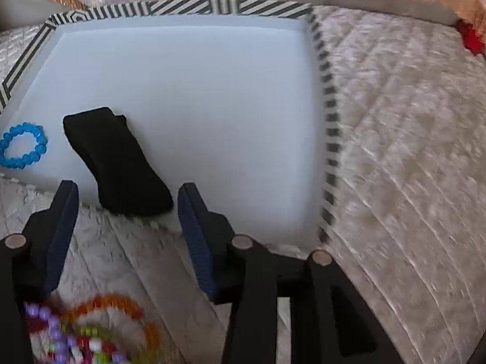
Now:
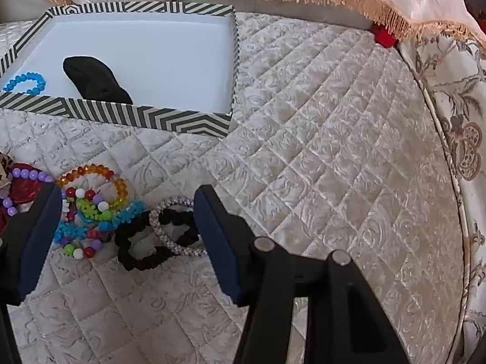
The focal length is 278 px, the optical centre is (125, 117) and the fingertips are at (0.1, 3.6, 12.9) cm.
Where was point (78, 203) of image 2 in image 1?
[94, 356]
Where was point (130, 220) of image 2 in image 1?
out of view
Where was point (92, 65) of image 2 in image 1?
[104, 142]
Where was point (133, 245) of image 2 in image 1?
out of view
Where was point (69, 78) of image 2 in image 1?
[73, 150]
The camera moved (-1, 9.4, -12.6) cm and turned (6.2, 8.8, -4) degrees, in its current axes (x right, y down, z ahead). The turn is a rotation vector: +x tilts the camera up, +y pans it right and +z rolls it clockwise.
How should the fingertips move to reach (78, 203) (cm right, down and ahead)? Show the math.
Match in image 1: (94, 356)
Lens distortion: too large to triangulate
Estimated depth ≈ 23.8 cm
Right of the camera ≈ -4.2 cm
Down from the camera ≈ 7.7 cm
From the fingertips = (right, down, depth) - fingertips = (-4.2, 7.7, 23.8) - (0.1, 3.6, 12.9) = (-4.3, 4.1, 10.9) cm
Would closing now pinch that exact spot? no
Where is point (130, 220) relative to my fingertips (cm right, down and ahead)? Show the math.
Match in image 1: out of view, so can't triangulate
Estimated depth ≈ 21.5 cm
Right of the camera ≈ 0.4 cm
Down from the camera ≈ 8.4 cm
From the fingertips = (right, down, depth) - fingertips = (0.4, 8.4, 21.5) - (0.1, 3.6, 12.9) = (0.3, 4.8, 8.6) cm
Would closing now pinch that exact spot? no
